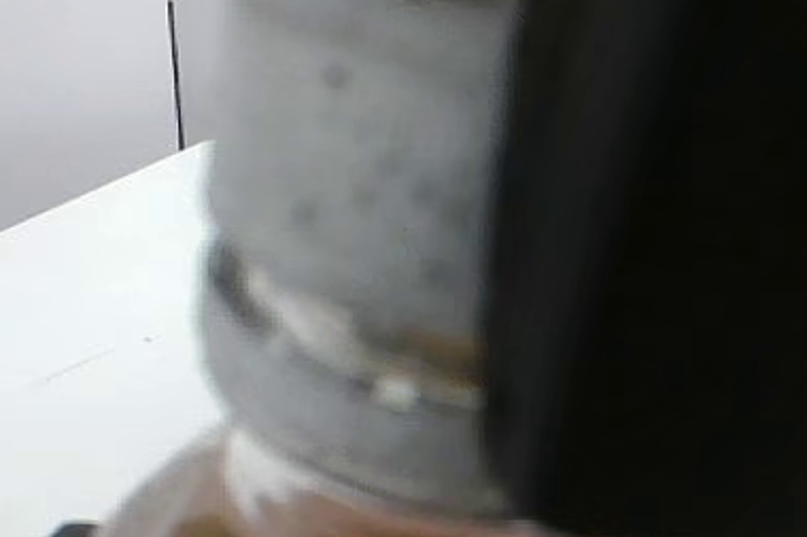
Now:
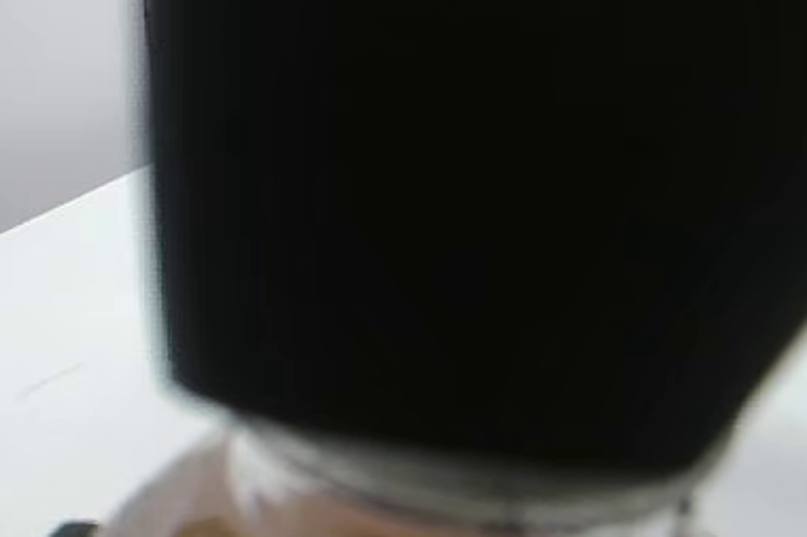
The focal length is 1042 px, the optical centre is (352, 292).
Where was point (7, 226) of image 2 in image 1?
[17, 219]
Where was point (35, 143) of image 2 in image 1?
[46, 136]
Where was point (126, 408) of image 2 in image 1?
[135, 403]
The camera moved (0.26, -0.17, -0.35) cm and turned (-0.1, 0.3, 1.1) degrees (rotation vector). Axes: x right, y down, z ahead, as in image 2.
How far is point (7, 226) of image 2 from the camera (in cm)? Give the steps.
In image 1: (17, 219)
Lens distortion: small
With the camera's turn undone = (17, 219) rotated by (0.1, -0.3, -1.1) degrees = (10, 224)
Disparity in x = 10 - 7 = 3 px, too small to triangulate
Estimated depth ~ 69.4 cm
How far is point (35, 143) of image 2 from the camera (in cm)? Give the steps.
In image 1: (46, 136)
Lens distortion: small
With the camera's turn undone = (46, 136) rotated by (0.1, -0.3, -1.1) degrees = (37, 140)
Disparity in y = 140 - 143 = -3 px, too small to triangulate
Estimated depth ~ 69.4 cm
